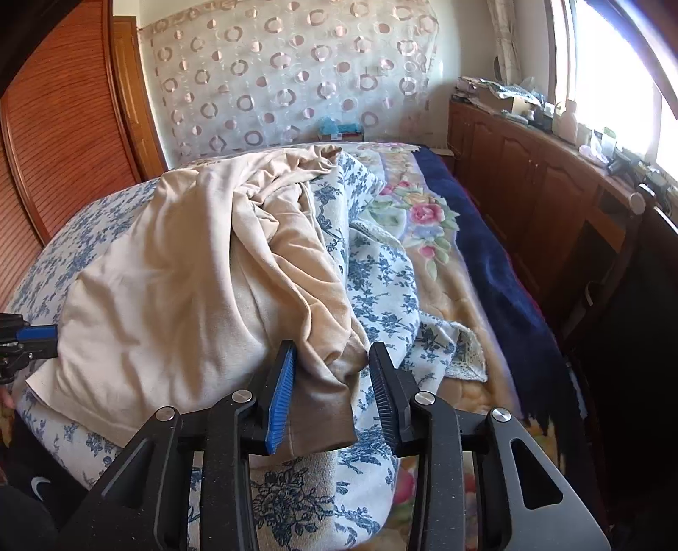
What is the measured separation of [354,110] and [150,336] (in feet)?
6.775

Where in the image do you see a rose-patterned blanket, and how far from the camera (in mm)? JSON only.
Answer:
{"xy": [424, 216], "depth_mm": 710}

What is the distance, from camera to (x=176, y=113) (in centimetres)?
158.9

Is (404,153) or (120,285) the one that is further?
(404,153)

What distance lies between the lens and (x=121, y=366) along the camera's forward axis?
0.360ft

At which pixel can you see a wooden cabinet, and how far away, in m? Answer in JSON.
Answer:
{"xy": [530, 170], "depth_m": 0.870}

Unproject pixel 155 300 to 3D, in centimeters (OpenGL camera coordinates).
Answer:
(-11.6, -1.2, -14.4)

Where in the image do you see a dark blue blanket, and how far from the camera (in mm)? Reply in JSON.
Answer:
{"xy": [500, 288], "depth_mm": 473}

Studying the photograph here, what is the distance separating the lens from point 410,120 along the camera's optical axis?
1.673 metres

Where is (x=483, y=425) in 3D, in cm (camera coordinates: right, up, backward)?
(4.9, -4.6, -6.4)

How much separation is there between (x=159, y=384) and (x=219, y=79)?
2252 mm

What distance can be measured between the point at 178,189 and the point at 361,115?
189.6 centimetres

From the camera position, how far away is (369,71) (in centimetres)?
143.9

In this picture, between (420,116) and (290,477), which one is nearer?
(290,477)

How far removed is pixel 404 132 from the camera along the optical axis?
1.752m

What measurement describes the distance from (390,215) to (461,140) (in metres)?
1.405

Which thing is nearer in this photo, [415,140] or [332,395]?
[332,395]

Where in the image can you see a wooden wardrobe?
(55, 140)

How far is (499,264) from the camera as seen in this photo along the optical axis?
1.755 feet

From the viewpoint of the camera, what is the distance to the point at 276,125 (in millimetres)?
1768

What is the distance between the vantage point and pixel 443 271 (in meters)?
0.540
